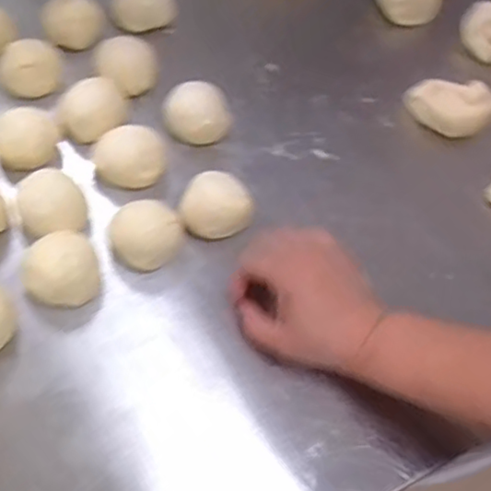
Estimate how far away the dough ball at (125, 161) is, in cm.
57.6
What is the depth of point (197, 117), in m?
0.578
